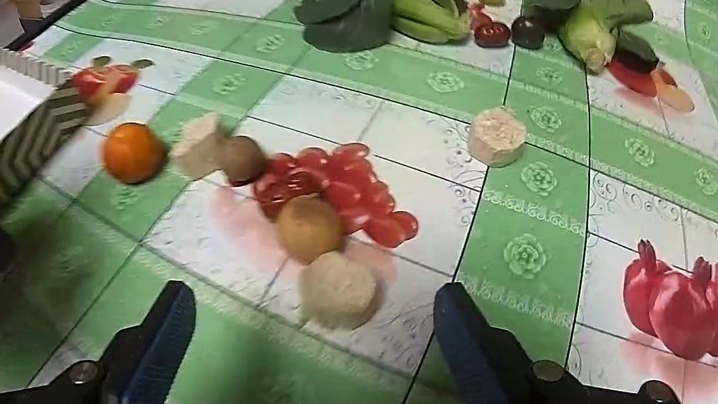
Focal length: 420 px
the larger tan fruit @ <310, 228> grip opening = 26 millimeters
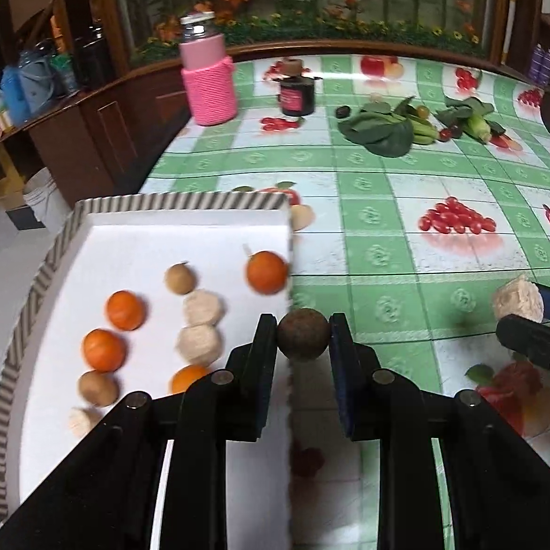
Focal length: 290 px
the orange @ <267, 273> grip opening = 33 millimeters
